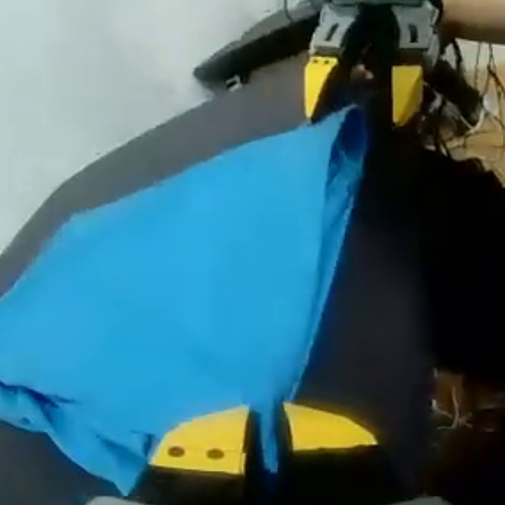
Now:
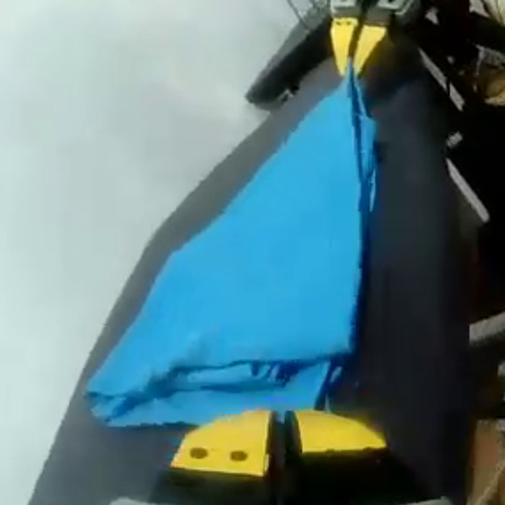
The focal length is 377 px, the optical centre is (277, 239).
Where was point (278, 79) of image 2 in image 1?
[233, 62]
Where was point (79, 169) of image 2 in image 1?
[7, 96]
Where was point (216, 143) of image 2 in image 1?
[151, 108]
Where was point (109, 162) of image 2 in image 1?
[39, 97]
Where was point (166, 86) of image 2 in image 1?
[122, 34]
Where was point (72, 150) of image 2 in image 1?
[6, 73]
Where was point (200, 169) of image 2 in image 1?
[127, 130]
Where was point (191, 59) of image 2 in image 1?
[156, 15]
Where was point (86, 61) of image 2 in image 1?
out of view
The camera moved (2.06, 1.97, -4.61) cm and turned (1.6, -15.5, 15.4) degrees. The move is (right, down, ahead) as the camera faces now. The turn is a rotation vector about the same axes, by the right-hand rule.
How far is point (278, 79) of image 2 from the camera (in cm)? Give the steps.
Same point in image 1: (233, 62)
Lens distortion: too large to triangulate
Estimated depth ≈ 129.1 cm
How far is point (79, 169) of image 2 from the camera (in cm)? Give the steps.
Same point in image 1: (7, 96)
Lens distortion: too large to triangulate
Estimated depth ≈ 79.5 cm
